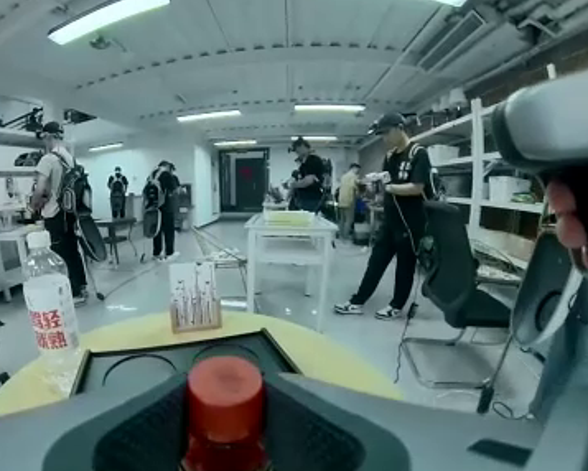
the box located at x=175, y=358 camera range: 0.26 m
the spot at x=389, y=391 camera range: 0.34 m
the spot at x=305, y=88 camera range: 4.23 m
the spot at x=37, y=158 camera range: 1.94 m
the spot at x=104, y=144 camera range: 4.24 m
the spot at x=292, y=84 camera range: 4.05 m
